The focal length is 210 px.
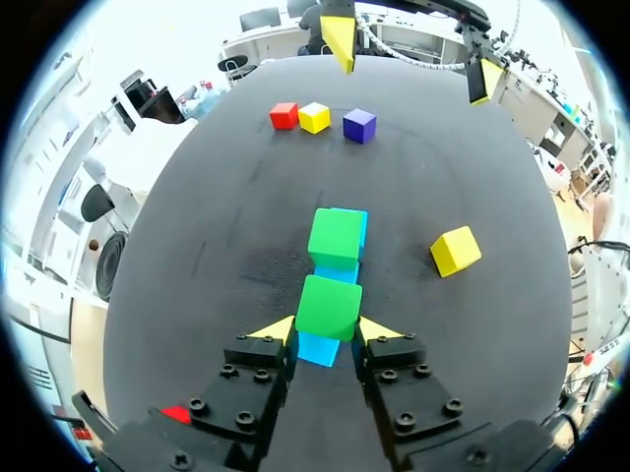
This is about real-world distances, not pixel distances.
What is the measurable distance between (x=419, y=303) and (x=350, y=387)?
3.59 inches

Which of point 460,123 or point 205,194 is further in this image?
point 460,123

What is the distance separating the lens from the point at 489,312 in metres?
0.143

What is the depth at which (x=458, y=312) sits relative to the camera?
0.149m

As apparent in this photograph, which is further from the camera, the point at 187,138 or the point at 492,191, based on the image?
the point at 187,138

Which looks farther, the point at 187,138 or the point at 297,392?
the point at 187,138

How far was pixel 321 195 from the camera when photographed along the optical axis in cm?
21.0

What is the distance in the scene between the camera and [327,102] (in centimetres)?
28.8

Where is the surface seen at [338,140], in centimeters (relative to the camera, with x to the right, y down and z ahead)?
(1.7, -12.9, 24.4)

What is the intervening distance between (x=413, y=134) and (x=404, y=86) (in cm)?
18.2

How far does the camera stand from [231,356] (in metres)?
0.067

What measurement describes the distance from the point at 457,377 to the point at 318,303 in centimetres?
15.0

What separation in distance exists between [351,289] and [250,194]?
0.560 ft

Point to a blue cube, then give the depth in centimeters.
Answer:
[317,348], 12.5 centimeters

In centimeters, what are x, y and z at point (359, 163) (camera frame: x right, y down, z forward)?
(4.0, -8.8, 22.4)

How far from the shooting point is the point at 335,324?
0.326 feet

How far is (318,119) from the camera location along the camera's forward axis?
235 millimetres

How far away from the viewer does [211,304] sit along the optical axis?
17.3 cm
